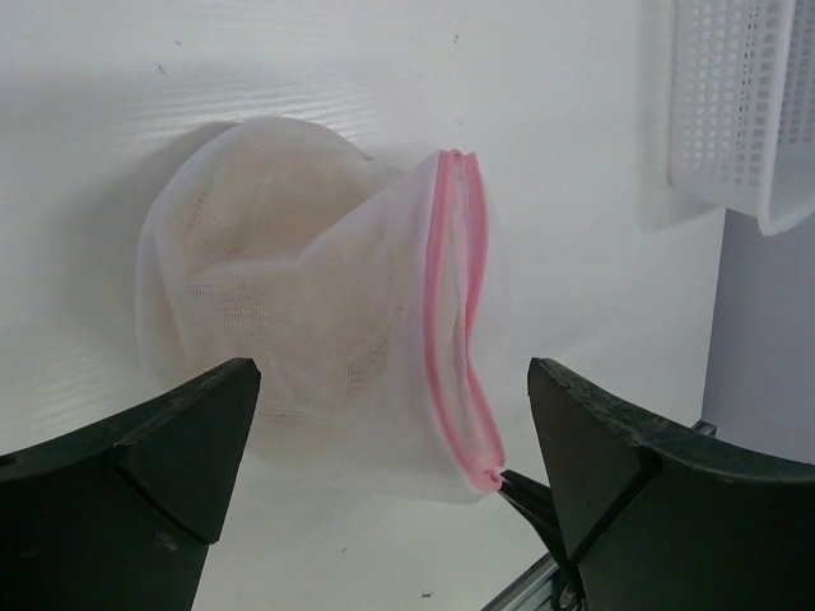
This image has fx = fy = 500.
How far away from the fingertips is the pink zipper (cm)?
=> 10.1 centimeters, roughly.
